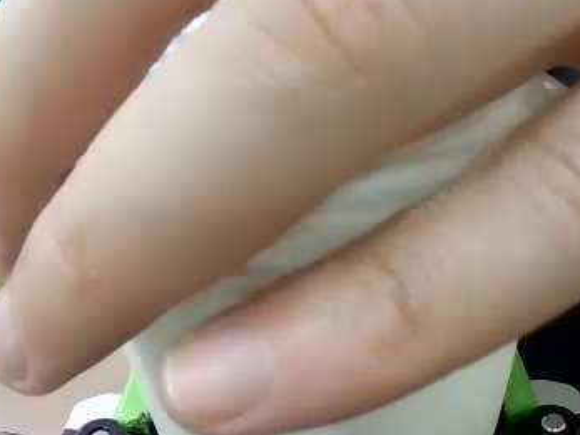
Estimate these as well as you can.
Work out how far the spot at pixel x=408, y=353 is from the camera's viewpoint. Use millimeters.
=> About 60 mm from the camera.
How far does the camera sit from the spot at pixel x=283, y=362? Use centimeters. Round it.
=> About 6 cm.
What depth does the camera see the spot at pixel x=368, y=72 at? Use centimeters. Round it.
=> Somewhere near 5 cm.
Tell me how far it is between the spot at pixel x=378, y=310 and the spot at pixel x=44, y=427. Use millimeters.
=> Close to 396 mm.
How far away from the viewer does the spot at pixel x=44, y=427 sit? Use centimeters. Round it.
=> 39 cm or so.
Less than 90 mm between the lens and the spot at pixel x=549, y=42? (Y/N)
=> Y
